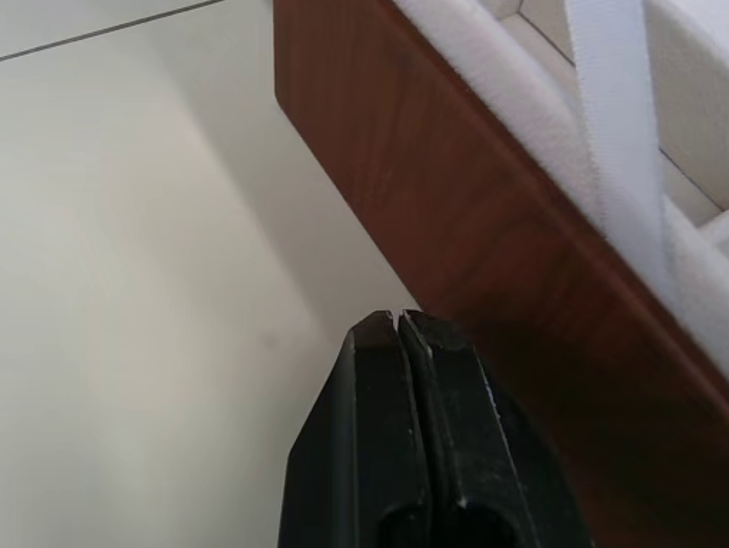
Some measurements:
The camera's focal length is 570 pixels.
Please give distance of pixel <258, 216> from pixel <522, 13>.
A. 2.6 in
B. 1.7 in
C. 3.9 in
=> C
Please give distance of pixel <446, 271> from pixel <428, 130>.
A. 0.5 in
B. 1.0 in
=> B
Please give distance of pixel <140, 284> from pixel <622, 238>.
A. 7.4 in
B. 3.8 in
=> B
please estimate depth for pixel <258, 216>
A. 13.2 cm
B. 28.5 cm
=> A
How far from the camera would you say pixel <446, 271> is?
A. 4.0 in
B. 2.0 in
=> A
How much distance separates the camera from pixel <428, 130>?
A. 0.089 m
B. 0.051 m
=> A
